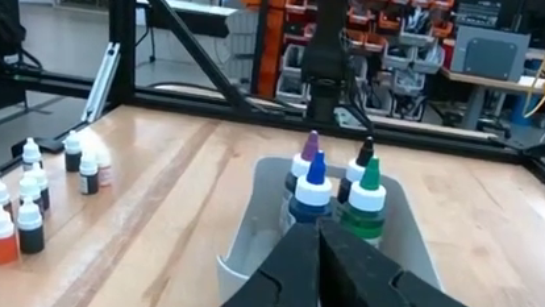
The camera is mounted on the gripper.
- How far away from the viewer does pixel [283, 257] sit?
- approximately 0.08 m
- How distant is pixel [310, 227] from pixel [303, 245]?
- approximately 0.01 m
- Give me the depth of pixel [310, 227].
- approximately 0.10 m
- What's the range from the camera to pixel [46, 133]?
- approximately 2.64 m
- How far do you reckon pixel [354, 13] is from pixel [46, 133]?
- approximately 1.95 m
- Compared with pixel [354, 13], is pixel [303, 245] closer to the camera?
- yes
- How far apart, point to point, are pixel [286, 37] and pixel [503, 54]?
- approximately 1.14 m
- From the camera, how far is pixel [503, 54]?
- approximately 2.15 m
